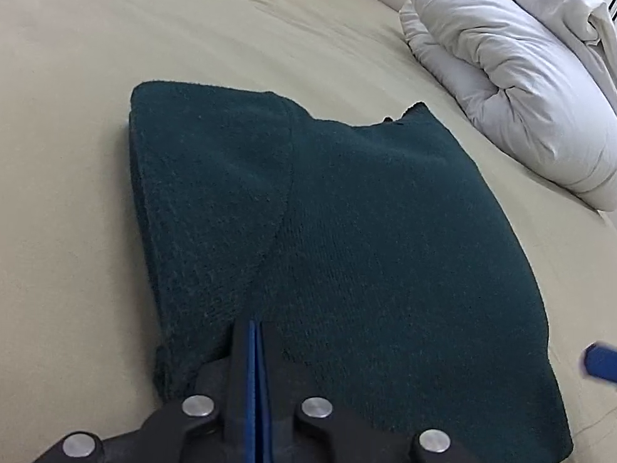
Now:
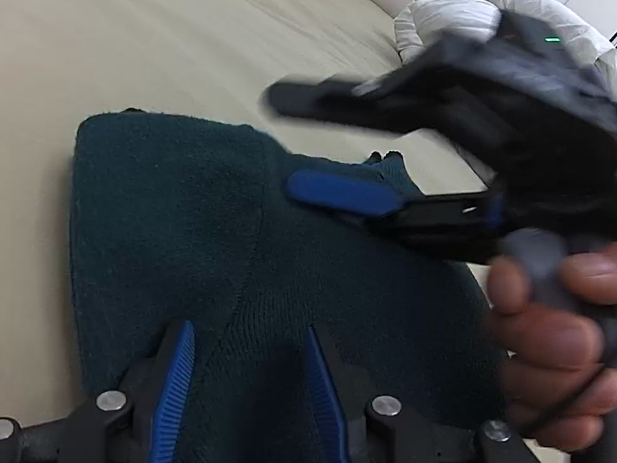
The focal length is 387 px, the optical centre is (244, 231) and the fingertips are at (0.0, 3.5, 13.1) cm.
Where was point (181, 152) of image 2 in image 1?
[218, 108]
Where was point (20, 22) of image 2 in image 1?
[62, 38]
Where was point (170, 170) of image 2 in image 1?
[211, 120]
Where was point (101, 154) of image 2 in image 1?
[155, 107]
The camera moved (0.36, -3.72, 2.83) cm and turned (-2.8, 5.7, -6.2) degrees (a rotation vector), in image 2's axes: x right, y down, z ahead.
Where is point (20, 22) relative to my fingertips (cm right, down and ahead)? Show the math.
Same point in image 1: (62, 38)
Lens distortion: too large to triangulate
Estimated depth: about 20.1 cm
Right of the camera: about -15.1 cm
Down from the camera: about -14.2 cm
From the fingertips = (right, down, depth) - fingertips = (-15.1, -14.2, 20.1) - (0.0, 3.5, 13.1) = (-15.1, -17.7, 7.0) cm
Between the fingers? no
